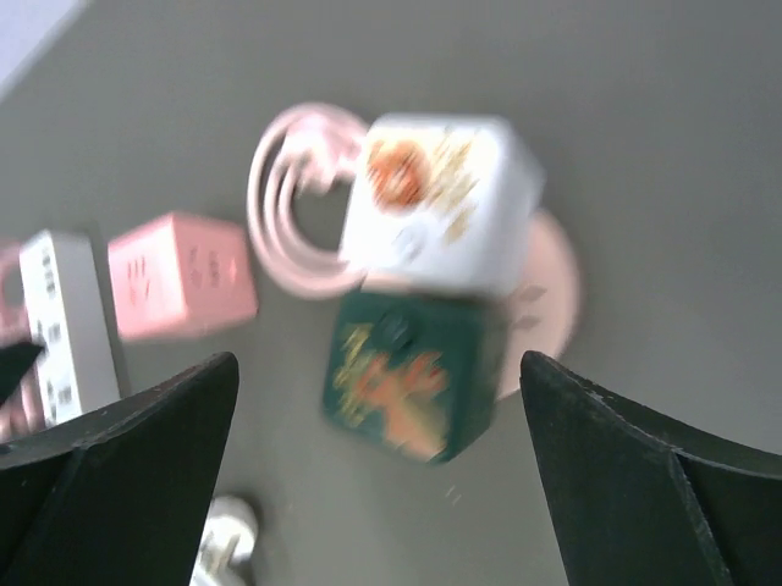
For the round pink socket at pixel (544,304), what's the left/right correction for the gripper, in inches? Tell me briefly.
About 3in to the right.
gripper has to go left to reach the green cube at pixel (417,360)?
No.
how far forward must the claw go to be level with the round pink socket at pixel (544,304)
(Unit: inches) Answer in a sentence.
It's 2in.
